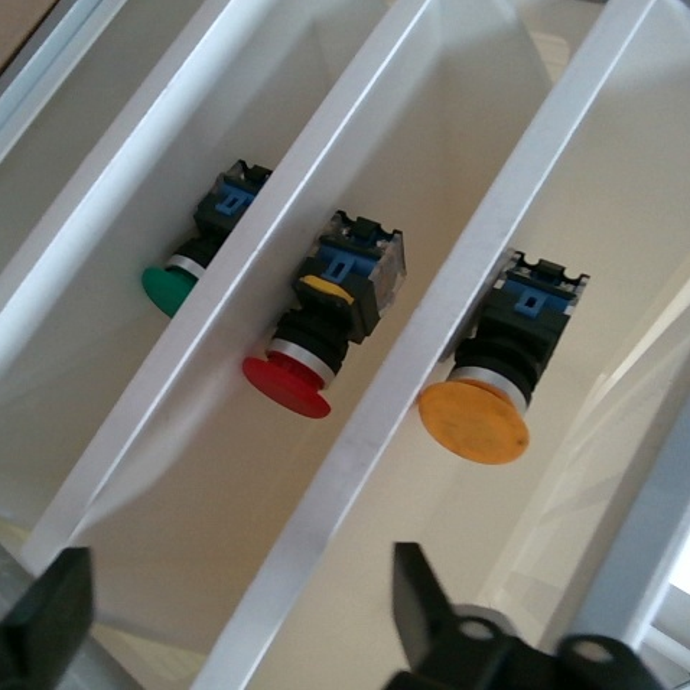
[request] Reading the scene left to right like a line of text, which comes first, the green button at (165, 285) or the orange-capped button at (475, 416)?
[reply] The green button.
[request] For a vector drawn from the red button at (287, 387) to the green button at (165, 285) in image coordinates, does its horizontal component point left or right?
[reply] Left.
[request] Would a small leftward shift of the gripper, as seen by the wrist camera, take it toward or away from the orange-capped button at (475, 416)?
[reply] Away from.
